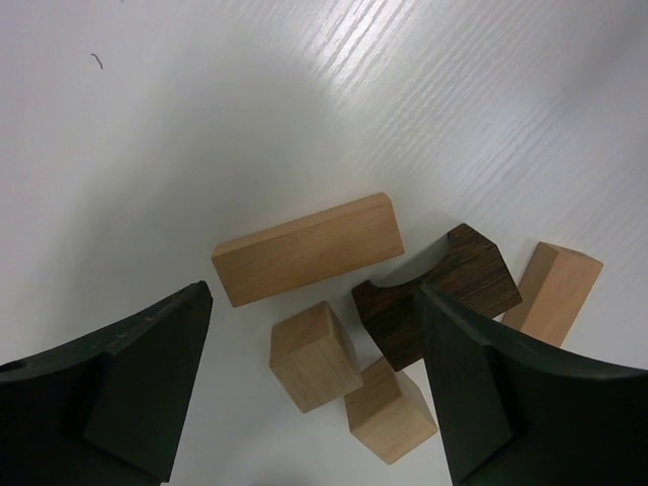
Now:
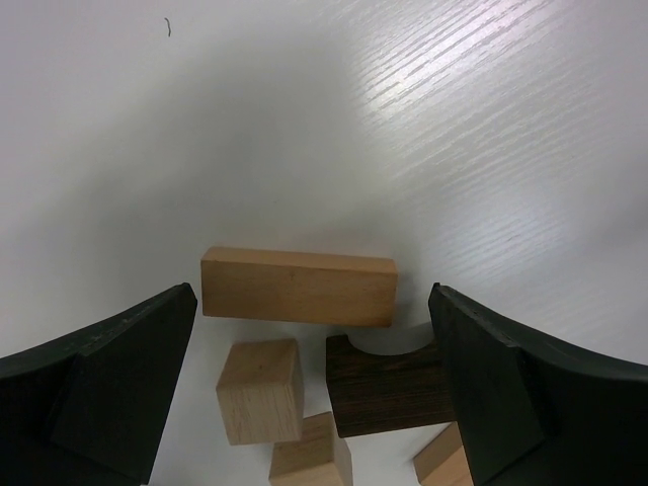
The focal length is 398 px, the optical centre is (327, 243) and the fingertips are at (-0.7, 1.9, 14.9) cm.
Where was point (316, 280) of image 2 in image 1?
[319, 236]
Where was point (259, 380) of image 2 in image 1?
[304, 344]
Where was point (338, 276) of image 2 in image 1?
[338, 225]
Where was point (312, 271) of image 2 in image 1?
[312, 230]
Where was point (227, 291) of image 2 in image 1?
[245, 277]
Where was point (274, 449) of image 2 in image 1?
[346, 405]
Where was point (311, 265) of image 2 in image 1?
[309, 225]
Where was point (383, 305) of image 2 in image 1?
[390, 235]
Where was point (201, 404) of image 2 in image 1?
[264, 386]
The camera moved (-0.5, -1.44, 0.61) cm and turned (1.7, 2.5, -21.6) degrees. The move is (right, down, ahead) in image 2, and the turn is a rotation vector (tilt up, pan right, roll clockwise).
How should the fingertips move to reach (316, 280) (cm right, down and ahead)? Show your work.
In image 1: (319, 236)
Lens distortion: small
Corrected for the turn = (319, 236) rotated by (-1.7, -2.5, 21.6) degrees = (303, 242)
Disparity in y = 242 - 280 = -38 px
Pixels from centre = 242 - 243 = -1 px
Depth = (focal length * move down - pixels from centre * move ahead) / disparity = (398 * (-1.44) - (-1) * 0.61) / (-38) = (-573.12 - (-0.61)) / (-38) = -572.51 / (-38) = 15.1 cm
Right of the camera = (x - centre x) * depth / focal length = (316 - 327) * 15.1 / 398 = -0.4 cm
Down from the camera = (y - centre y) * depth / focal length = (280 - 243) * 15.1 / 398 = 1.4 cm
Offset = (right, down, depth) - fingertips = (-0.4, 1.4, 15.1) - (-0.7, 1.9, 14.9) = (0.3, -0.5, 0.2) cm
If I closed now, would that point be between the fingertips? yes
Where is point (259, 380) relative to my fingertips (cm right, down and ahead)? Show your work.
In image 1: (304, 344)
Lens distortion: small
Corrected for the turn = (304, 344) rotated by (-1.7, -2.5, 21.6) degrees = (248, 338)
Disparity in y = 338 - 380 = -42 px
Pixels from centre = 338 - 243 = 95 px
Depth = (focal length * move down - pixels from centre * move ahead) / disparity = (398 * (-1.44) - 95 * 0.61) / (-42) = (-573.12 - 57.95) / (-42) = -631.07 / (-42) = 15.0 cm
Right of the camera = (x - centre x) * depth / focal length = (259 - 327) * 15.0 / 398 = -2.6 cm
Down from the camera = (y - centre y) * depth / focal length = (380 - 243) * 15.0 / 398 = 5.2 cm
Offset = (right, down, depth) - fingertips = (-2.6, 5.2, 15.0) - (-0.7, 1.9, 14.9) = (-1.9, 3.3, 0.1) cm
If I closed now, would that point be between the fingertips? no
